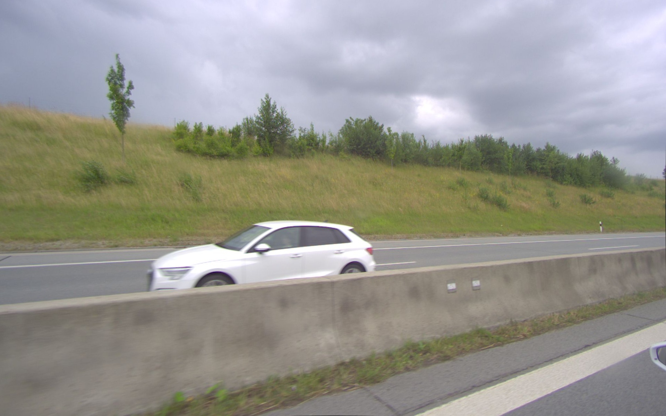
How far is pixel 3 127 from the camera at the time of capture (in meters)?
22.0

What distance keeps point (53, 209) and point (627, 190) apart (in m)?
84.7

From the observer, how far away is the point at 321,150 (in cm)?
3833

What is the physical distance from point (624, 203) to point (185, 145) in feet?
194

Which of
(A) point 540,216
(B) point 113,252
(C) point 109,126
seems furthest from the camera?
(A) point 540,216

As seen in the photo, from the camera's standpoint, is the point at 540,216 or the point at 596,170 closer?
the point at 540,216

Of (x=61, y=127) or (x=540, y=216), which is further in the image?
(x=540, y=216)

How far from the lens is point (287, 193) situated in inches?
963

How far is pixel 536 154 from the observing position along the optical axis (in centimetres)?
5944

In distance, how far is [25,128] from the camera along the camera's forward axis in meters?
23.7

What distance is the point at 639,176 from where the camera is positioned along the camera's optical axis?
74323 mm

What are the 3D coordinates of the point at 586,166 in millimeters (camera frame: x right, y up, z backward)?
(45493, 7648, -62049)

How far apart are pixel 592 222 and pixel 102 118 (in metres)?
49.9

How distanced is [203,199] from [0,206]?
28.3ft

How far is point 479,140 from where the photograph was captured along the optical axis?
179 feet

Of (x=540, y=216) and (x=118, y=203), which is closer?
(x=118, y=203)

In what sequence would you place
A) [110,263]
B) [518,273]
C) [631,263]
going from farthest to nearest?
[110,263], [631,263], [518,273]

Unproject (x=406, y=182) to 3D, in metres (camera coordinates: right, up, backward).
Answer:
(7.25, 2.73, -34.80)

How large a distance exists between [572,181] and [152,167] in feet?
207

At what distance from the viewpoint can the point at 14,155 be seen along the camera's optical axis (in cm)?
1955

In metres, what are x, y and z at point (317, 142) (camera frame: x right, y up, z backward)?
(-2.02, 7.55, -39.49)

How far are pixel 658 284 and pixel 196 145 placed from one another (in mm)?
27949

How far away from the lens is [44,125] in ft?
80.7
